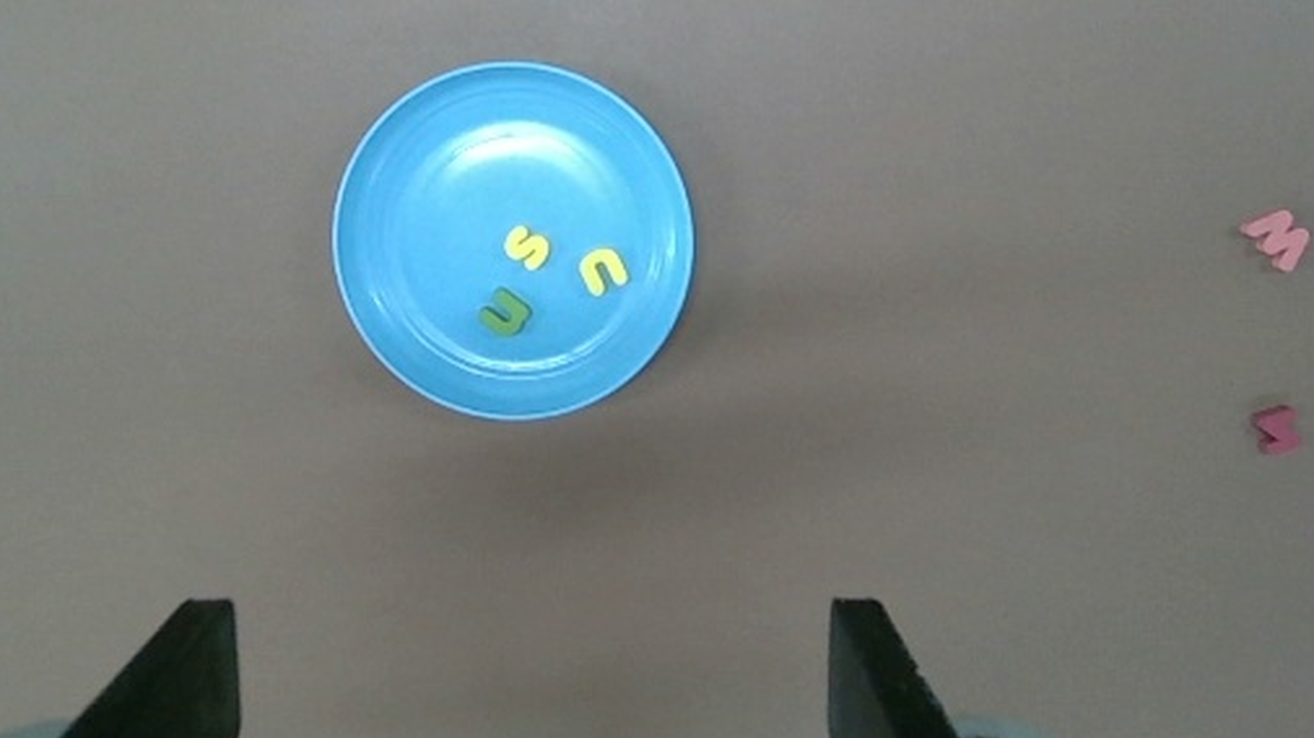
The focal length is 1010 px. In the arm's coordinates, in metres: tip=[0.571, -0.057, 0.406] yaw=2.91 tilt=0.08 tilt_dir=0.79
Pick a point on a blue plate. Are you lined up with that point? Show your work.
Blue plate: at (411, 354)
Spot straight below the gripper: (614, 235)
Offset right in the picture ≈ -0.114 m
Offset up in the picture ≈ -0.064 m
Picture right, in the arm's axes = (cos(yaw), sin(yaw)) = (cos(2.91), sin(2.91)) = (-0.973, 0.230)
Picture up, in the arm's axes = (-sin(yaw), cos(yaw)) = (-0.230, -0.973)
Move = offset right × picture right + offset up × picture up = -0.114 × (-0.973, 0.230) + (-0.064) × (-0.230, -0.973) = (0.126, 0.036) m
Goal = tip + move = (0.571, -0.057) + (0.126, 0.036) = (0.697, -0.021) m
Length of the move = √(0.126² + 0.036²) = 0.131 m
Lined up (within 0.02 m)? 0.131 ≥ 0.02, so no
